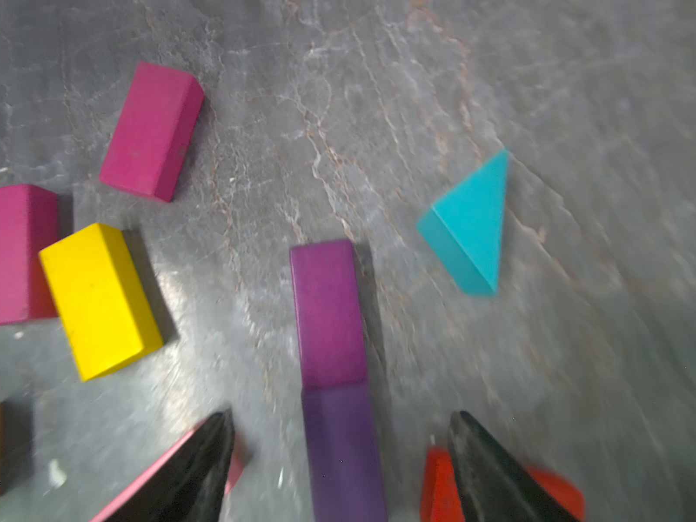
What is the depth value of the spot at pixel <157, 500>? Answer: approximately 6 cm
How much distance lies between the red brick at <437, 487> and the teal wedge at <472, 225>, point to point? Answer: approximately 10 cm
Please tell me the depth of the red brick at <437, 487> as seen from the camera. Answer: approximately 12 cm
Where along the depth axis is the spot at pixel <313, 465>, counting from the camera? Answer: approximately 12 cm
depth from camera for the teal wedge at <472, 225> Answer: approximately 12 cm
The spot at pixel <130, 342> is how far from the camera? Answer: approximately 13 cm
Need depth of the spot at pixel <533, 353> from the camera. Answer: approximately 14 cm
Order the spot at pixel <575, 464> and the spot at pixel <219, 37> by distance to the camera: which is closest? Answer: the spot at pixel <575, 464>
